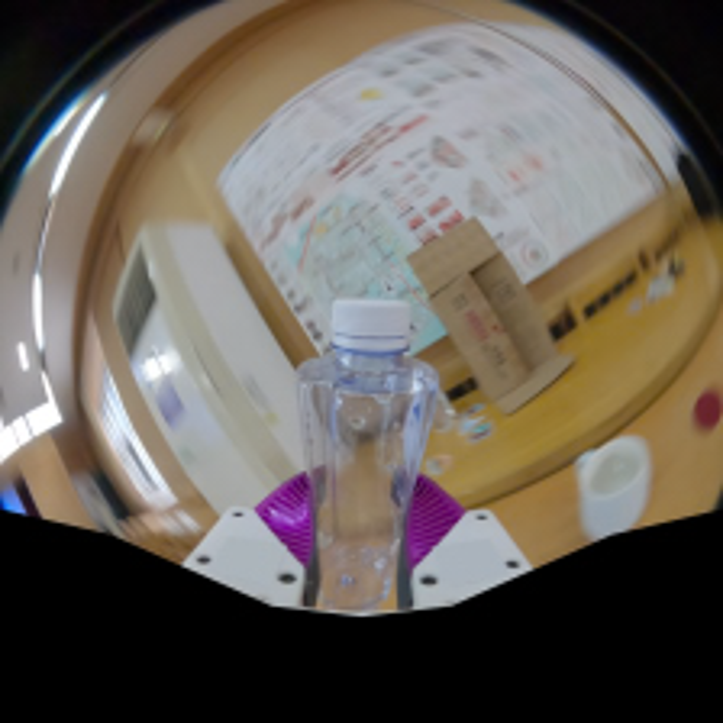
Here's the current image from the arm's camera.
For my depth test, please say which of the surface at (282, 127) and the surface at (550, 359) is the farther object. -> That would be the surface at (282, 127).
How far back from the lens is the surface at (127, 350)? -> Around 0.867 m.
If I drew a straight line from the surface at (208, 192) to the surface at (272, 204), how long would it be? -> 0.466 m
